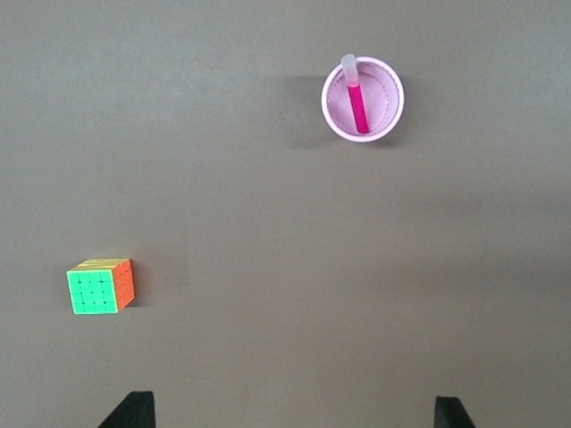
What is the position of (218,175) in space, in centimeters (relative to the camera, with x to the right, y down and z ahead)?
(-8.8, -5.0, 64.8)

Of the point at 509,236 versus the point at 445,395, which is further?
the point at 445,395

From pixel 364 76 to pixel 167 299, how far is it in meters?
0.41

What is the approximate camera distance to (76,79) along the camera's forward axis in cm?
64.2

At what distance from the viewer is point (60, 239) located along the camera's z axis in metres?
0.68

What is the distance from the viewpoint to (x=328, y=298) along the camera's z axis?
665mm

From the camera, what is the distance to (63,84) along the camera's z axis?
0.64 meters

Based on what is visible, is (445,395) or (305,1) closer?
(305,1)

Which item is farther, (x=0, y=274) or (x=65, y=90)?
(x=0, y=274)

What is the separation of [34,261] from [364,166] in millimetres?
480

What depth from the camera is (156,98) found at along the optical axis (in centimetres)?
63.7

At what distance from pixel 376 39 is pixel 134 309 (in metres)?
0.49

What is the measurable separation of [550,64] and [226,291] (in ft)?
1.72

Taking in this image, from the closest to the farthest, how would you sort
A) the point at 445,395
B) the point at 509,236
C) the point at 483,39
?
the point at 483,39 → the point at 509,236 → the point at 445,395

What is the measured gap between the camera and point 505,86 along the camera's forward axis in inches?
23.40

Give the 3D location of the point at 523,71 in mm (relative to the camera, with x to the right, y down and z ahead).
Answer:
(302, -181, 589)

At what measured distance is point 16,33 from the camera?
63.8 centimetres

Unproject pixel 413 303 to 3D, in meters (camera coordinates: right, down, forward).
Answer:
(0.182, 0.127, 0.656)

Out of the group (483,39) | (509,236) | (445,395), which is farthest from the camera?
(445,395)

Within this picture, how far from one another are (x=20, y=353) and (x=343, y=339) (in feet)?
1.57

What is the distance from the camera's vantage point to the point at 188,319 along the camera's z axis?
68.9cm

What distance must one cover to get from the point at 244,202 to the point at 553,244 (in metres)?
0.43

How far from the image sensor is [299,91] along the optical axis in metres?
0.62
